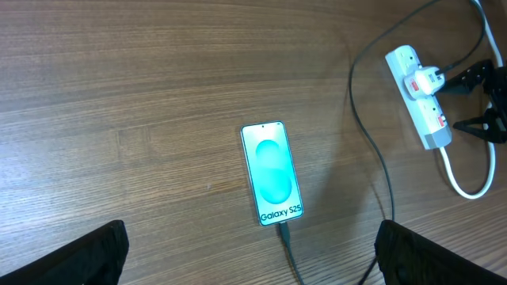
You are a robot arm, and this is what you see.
Along the gripper's pointing direction, how far is the fingertip plane from the phone?
Answer:
roughly 9.9 inches
is the phone on the gripper's right side
Answer:
yes
